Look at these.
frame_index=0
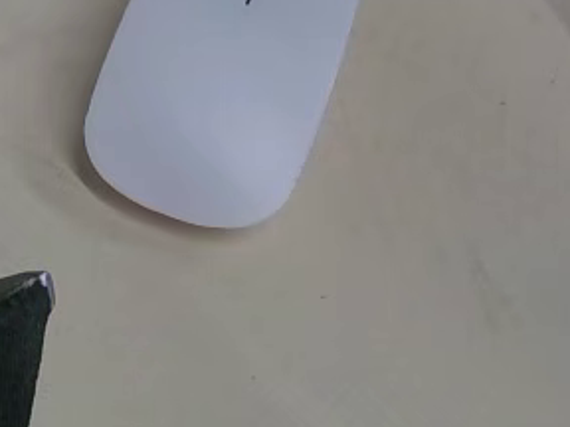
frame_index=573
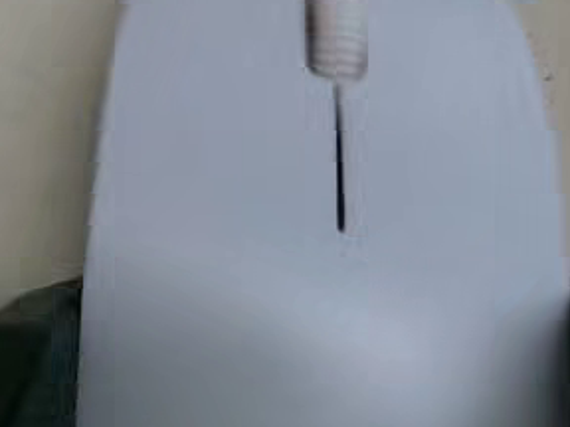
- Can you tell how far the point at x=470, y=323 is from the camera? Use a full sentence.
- Along the camera's viewing axis, the point at x=470, y=323 is 89 millimeters out.
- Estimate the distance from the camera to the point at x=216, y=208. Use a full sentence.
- The z-distance from the camera to the point at x=216, y=208 is 89 millimeters.
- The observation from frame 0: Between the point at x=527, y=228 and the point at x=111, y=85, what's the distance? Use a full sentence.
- In the real scene, the point at x=527, y=228 and the point at x=111, y=85 are separated by 109 millimeters, point to point.
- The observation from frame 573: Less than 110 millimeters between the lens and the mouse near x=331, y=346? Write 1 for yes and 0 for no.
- 1
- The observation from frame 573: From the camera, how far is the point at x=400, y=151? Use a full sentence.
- The range from the camera to the point at x=400, y=151 is 98 millimeters.
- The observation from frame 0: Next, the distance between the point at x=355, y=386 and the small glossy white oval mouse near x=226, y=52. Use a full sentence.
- The point at x=355, y=386 and the small glossy white oval mouse near x=226, y=52 sit about 83 millimeters from each other.
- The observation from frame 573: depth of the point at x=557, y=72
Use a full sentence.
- The z-distance from the camera to the point at x=557, y=72 is 135 millimeters.
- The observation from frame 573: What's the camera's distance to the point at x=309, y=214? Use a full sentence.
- The distance from the camera to the point at x=309, y=214 is 91 millimeters.
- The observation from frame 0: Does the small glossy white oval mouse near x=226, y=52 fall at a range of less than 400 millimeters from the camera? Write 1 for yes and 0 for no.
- 1
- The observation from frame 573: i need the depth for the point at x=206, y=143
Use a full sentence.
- From the lens, the point at x=206, y=143 is about 93 millimeters away.
